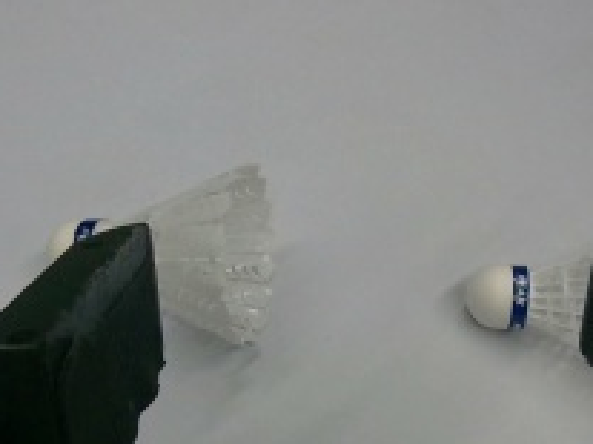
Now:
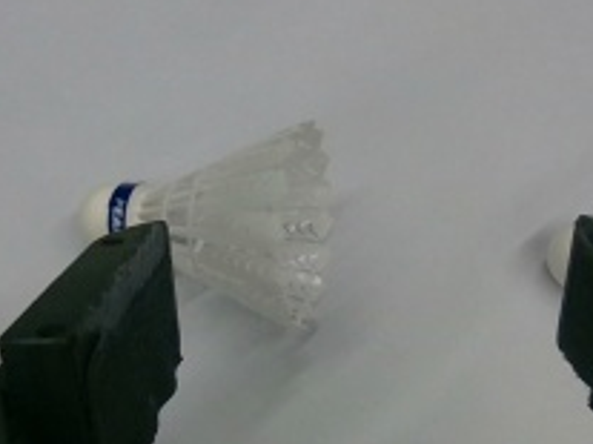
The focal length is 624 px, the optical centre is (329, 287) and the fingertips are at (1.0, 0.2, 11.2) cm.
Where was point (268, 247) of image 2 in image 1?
[217, 278]
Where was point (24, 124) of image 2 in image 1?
[0, 175]
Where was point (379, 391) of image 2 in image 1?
[318, 410]
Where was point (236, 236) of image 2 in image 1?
[188, 266]
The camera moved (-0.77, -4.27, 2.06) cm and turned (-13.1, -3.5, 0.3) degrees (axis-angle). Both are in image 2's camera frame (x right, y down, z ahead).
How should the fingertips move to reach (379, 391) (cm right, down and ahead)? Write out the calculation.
In image 1: (318, 410)
Lens distortion: small
With the camera's turn undone = (318, 410) rotated by (13.1, 3.5, -0.3) degrees = (356, 266)
Parallax in y = 266 - 391 = -125 px
Pixels from centre = 266 - 287 = -21 px
Depth = (focal length * move down - pixels from centre * move ahead) / parallax = (624 * (-4.27) - (-21) * 2.06) / (-125) = (-2664.48 - (-43.26)) / (-125) = -2621.22 / (-125) = 21.0 cm
Right of the camera = (x - centre x) * depth / focal length = (379 - 329) * 21.0 / 624 = 1.7 cm
Down from the camera = (y - centre y) * depth / focal length = (391 - 287) * 21.0 / 624 = 3.5 cm
Offset = (right, down, depth) - fingertips = (1.7, 3.5, 21.0) - (1.0, 0.2, 11.2) = (0.7, 3.3, 9.8) cm
Would closing now pinch that exact spot? no
